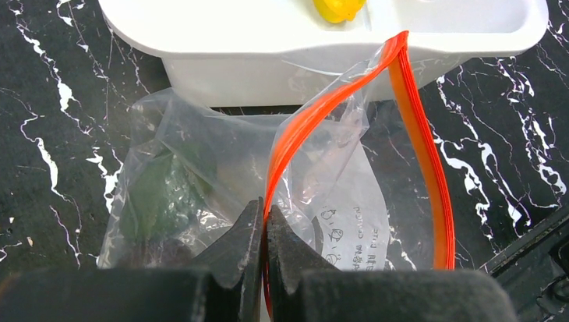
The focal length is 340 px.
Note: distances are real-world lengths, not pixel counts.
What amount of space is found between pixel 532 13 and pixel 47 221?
42.1 centimetres

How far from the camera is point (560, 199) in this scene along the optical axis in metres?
0.409

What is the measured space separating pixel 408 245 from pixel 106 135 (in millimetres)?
314

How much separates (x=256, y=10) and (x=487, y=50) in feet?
0.770

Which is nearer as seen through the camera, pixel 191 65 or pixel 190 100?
pixel 191 65

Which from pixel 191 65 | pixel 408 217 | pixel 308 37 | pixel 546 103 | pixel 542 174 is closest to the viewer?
pixel 308 37

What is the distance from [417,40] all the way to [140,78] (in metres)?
0.249

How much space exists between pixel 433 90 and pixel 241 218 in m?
0.358

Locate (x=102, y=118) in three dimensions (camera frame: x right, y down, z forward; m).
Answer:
(-0.170, -0.039, 0.307)

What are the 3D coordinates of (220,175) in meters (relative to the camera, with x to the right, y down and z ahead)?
(-0.060, 0.014, 0.317)

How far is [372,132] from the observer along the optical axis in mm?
371

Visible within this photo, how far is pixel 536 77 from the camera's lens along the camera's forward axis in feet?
1.480

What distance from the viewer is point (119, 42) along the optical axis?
0.330 metres

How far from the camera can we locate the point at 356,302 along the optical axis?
32 mm

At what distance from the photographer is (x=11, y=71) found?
29.8 cm

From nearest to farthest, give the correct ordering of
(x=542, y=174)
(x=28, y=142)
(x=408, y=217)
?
1. (x=28, y=142)
2. (x=408, y=217)
3. (x=542, y=174)

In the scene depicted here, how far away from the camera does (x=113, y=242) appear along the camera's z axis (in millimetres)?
282

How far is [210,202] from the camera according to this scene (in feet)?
1.019

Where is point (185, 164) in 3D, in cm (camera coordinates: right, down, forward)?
(-9.3, 0.3, 31.5)

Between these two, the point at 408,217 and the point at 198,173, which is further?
the point at 408,217

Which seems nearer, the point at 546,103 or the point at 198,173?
the point at 198,173

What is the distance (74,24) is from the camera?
0.324 meters

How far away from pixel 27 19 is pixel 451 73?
464 millimetres
